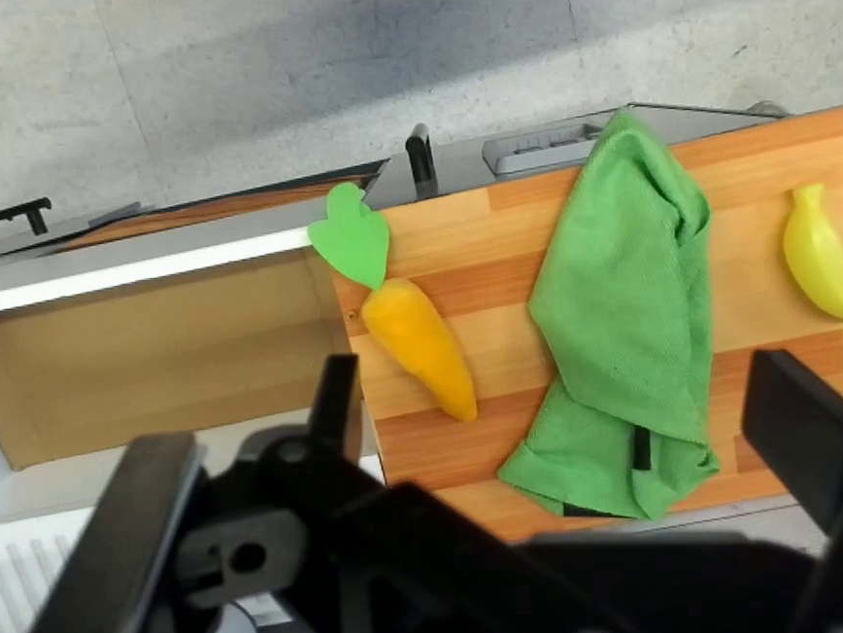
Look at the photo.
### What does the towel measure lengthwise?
24.7 cm

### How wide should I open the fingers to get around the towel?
11.7 cm

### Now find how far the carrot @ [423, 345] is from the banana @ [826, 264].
24.5 cm

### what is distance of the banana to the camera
42.3 cm

